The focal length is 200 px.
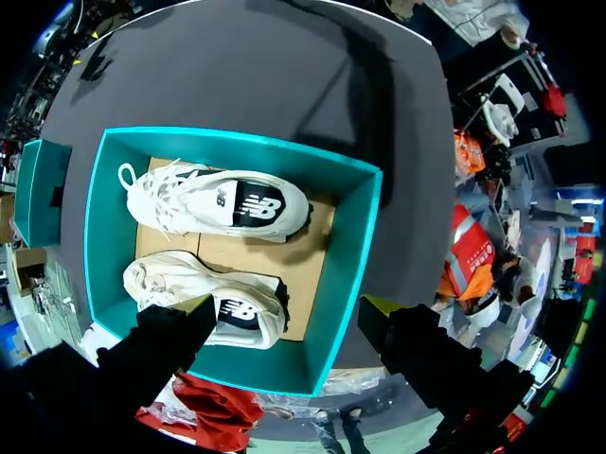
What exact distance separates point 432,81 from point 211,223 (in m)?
0.615

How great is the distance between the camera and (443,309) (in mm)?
1186

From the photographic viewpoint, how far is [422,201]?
340mm

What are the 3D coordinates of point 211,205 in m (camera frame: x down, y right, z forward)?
(-0.022, -0.096, 0.220)

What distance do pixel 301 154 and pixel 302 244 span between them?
16.4 cm

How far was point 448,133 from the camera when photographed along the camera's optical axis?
340mm

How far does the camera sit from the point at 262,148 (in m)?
0.191

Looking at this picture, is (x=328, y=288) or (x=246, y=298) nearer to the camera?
(x=246, y=298)

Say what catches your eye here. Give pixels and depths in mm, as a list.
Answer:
- shoebox (347, 256): 229 mm

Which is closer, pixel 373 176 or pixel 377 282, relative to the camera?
pixel 373 176

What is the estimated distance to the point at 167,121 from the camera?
11.93 inches

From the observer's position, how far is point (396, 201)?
33.7 cm

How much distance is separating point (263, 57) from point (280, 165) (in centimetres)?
29.6

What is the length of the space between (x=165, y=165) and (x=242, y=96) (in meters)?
0.191

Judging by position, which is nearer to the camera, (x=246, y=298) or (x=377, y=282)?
(x=246, y=298)

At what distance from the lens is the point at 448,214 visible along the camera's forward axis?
13.65 inches

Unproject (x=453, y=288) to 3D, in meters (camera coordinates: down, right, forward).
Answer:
(0.298, 0.748, 0.688)

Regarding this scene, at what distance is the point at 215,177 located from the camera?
0.211 m
